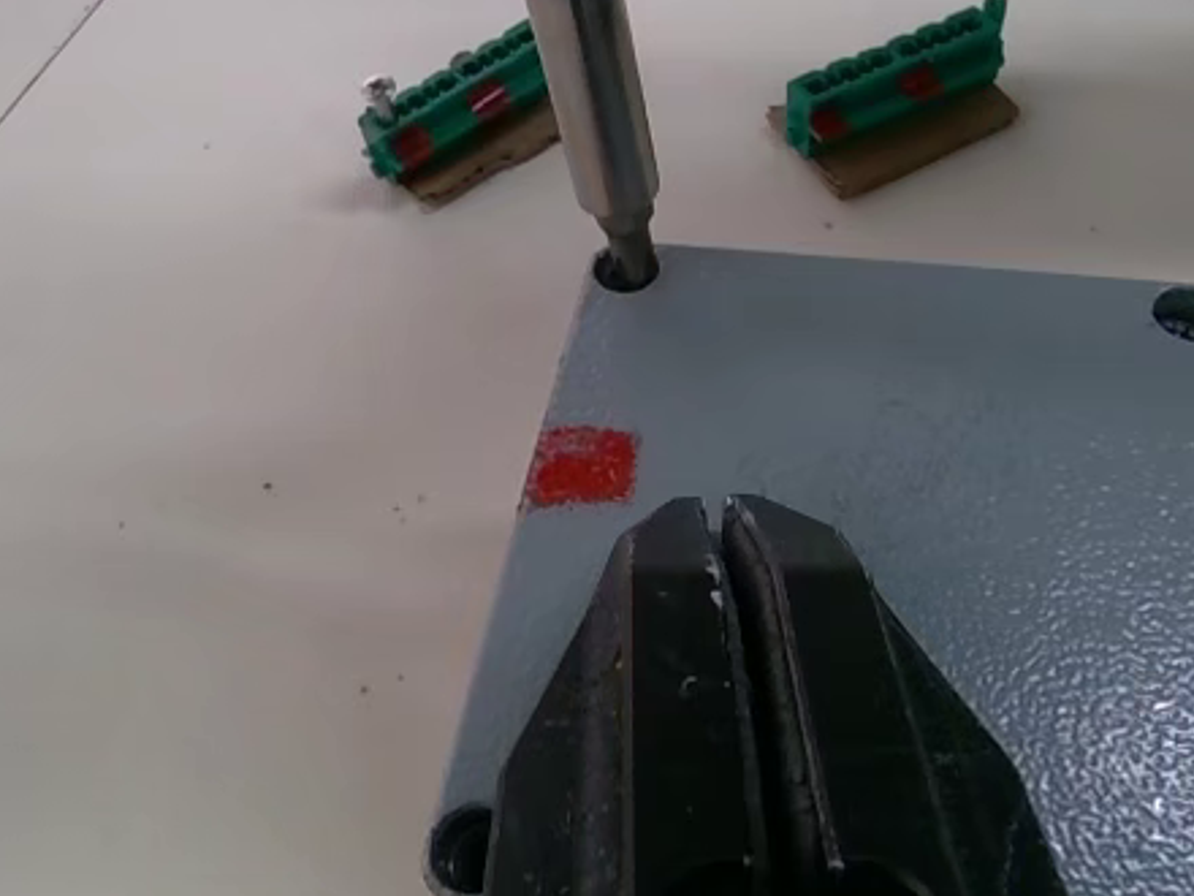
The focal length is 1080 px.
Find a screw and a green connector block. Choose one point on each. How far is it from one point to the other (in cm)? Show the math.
Screw: at (375, 88), depth: about 20.9 cm
Green connector block: at (869, 88), depth: about 20.7 cm
Difference in the image plane: about 9.6 cm
Depth difference = 20.9 - 20.7 = 0.2 cm
Straight-line distance = sqrt(difference in the image plane^2 + depth difference^2) = sqrt(9.6^2 + 0.2^2) = 9.6 cm
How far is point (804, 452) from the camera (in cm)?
10.9
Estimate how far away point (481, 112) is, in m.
0.221
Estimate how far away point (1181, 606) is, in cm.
9.6
